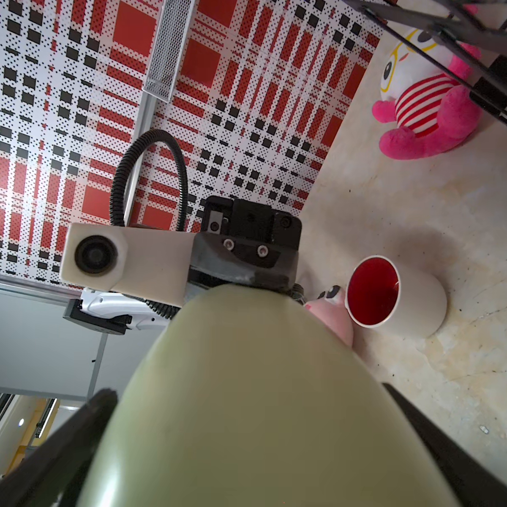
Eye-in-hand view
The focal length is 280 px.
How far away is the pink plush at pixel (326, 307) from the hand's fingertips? The Euclidean distance from the gripper fingertips to the pink plush at pixel (326, 307) is 36 centimeters.
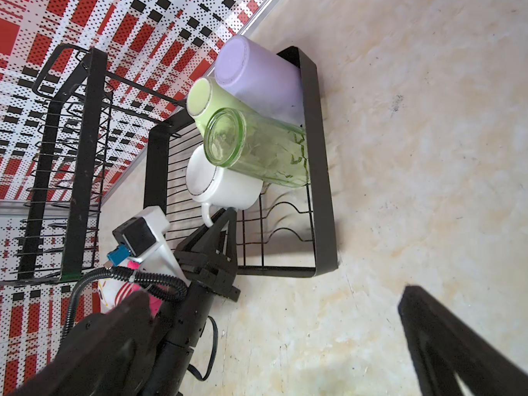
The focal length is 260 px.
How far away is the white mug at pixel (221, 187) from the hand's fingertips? The Euclidean distance from the gripper fingertips to the white mug at pixel (221, 187) is 27 centimeters.
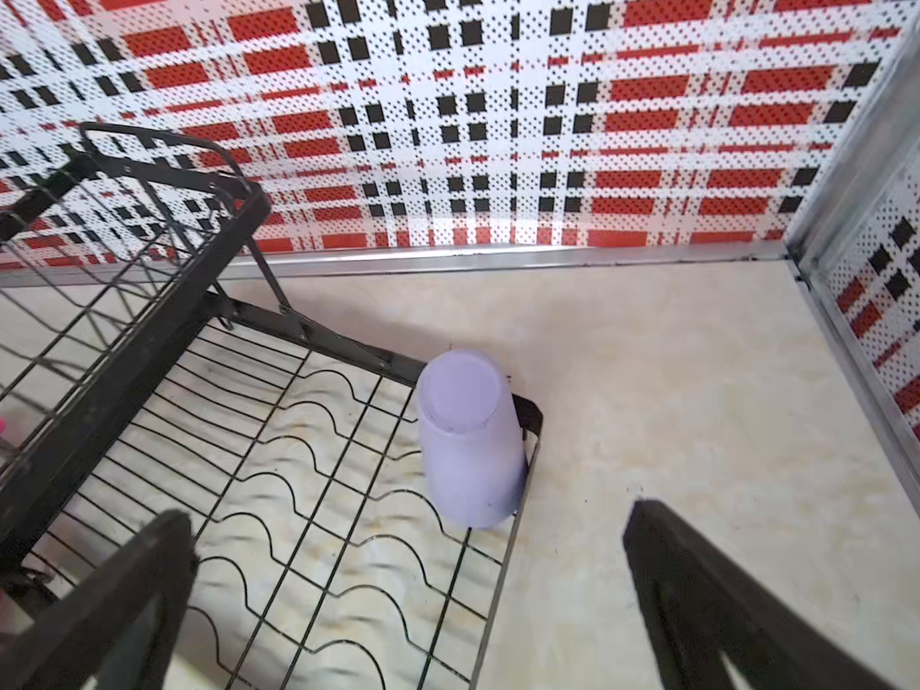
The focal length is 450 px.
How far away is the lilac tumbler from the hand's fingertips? The Euclidean distance from the gripper fingertips to the lilac tumbler is 19 centimeters.
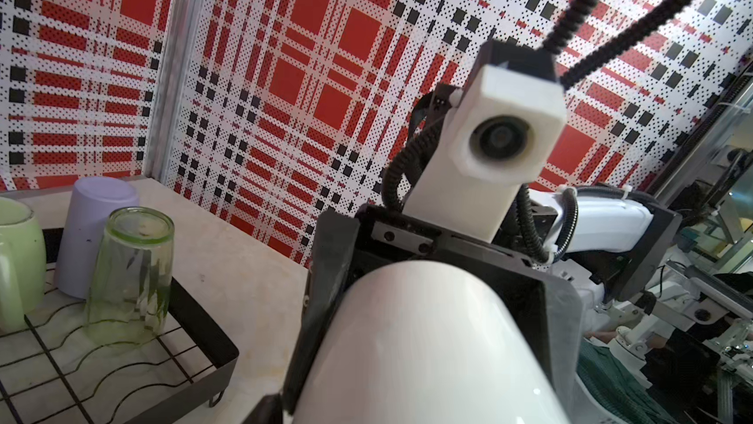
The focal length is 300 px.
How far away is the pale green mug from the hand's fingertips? The Euclidean distance from the gripper fingertips to the pale green mug is 42 centimeters.
